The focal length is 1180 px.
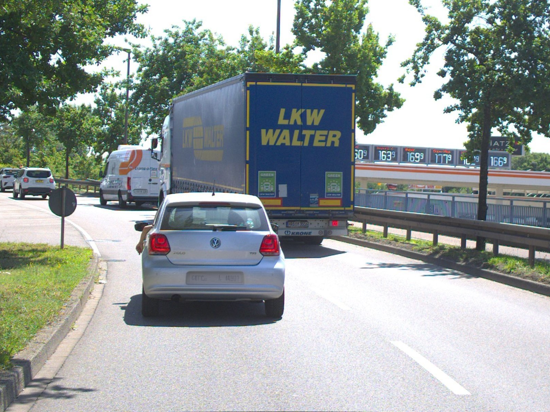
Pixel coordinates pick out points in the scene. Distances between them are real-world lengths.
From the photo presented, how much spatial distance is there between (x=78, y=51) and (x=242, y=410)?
49.1 ft

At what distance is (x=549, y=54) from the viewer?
23398 millimetres

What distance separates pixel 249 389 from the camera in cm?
903

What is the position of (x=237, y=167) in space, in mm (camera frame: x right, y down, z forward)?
(-910, -919, 28503)

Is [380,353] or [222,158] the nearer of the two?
[380,353]

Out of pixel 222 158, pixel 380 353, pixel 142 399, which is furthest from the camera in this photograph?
pixel 222 158

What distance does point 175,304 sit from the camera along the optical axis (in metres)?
13.1

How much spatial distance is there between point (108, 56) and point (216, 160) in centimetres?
891

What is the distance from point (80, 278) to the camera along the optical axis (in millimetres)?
16624

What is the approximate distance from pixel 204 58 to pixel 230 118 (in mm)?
29052

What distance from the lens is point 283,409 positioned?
26.8ft

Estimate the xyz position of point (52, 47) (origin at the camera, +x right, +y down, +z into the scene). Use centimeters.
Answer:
(-410, -291, 2172)

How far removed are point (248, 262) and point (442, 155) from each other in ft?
187

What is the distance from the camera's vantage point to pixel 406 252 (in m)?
26.1

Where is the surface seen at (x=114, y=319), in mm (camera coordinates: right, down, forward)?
(-1846, 1294, 13519)

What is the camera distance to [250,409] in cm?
818

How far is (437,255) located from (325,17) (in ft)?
46.2

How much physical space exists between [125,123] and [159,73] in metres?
11.7

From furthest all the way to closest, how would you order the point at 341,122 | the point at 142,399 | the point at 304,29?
the point at 304,29 > the point at 341,122 > the point at 142,399

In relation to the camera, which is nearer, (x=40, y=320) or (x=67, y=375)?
(x=67, y=375)

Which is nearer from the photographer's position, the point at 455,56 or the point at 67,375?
the point at 67,375

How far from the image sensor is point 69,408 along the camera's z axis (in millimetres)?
8198

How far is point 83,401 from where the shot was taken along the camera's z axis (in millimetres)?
8415
